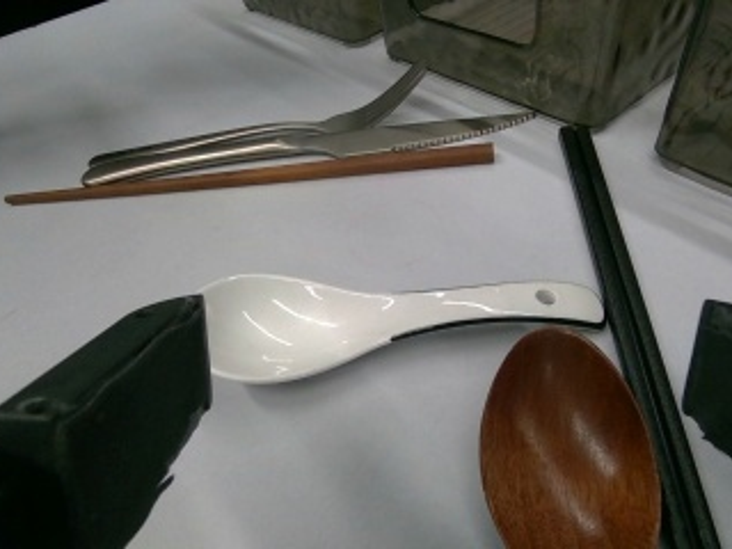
How long would a straight line from the white spoon at (312, 328) to the wooden spoon at (568, 440) be in cm? No need to be exact. Answer in a sentence. The direct distance between the white spoon at (312, 328) and the wooden spoon at (568, 440) works out to 8 centimeters.
Can you measure the spot at (701, 454) to the spot at (547, 527) in cm? No need to be exact. Answer in a sentence. The spot at (547, 527) lies at a distance from the spot at (701, 454) of about 5 centimeters.
distance camera the spot at (332, 518)
In cm, please. No need to be exact. Answer in a sentence. Along the camera's viewing axis, the spot at (332, 518) is 13 centimeters out.
I'm trying to figure out if the wooden spoon at (568, 440) or the white spoon at (312, 328) is closer to the camera. Which? Answer in a sentence. Comparing the wooden spoon at (568, 440) and the white spoon at (312, 328), the smaller distance from the camera belongs to the wooden spoon.
distance camera the spot at (701, 454)
In cm, please. No need to be exact. Answer in a sentence. In this image, the depth of the spot at (701, 454) is roughly 12 centimeters.
The spot at (62, 154): how much farther than the spot at (547, 527) in cm? No need to be exact. Answer in a sentence. Taking the spot at (547, 527) as the reference, the spot at (62, 154) is farther away by 19 centimeters.
From where this photo was taken, how far away is the spot at (540, 49) in cm? No need to be exact. Answer in a sentence. From where the picture was taken, the spot at (540, 49) is about 21 centimeters away.
What depth does the camera see the spot at (300, 415) at in cm? No need to be exact. Answer in a sentence. Looking through the camera, the spot at (300, 415) is about 15 centimeters away.
